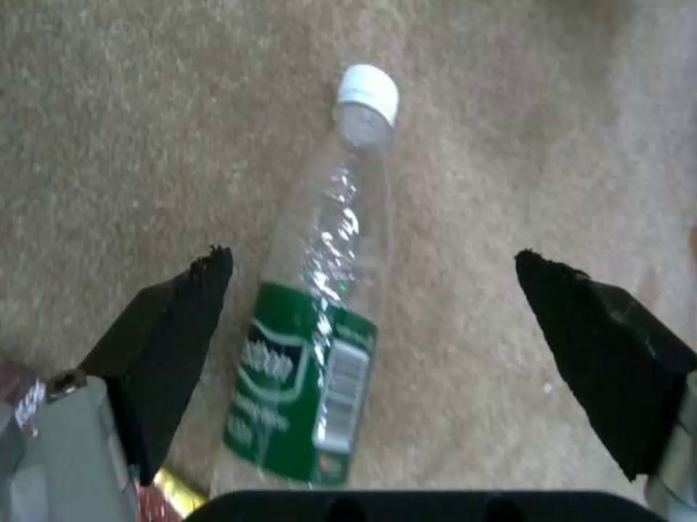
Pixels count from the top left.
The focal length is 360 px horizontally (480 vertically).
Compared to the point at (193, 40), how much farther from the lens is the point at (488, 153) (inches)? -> approx. 3.8 inches
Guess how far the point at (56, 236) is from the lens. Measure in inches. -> approx. 5.7 inches
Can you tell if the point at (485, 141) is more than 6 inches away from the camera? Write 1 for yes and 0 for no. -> 1
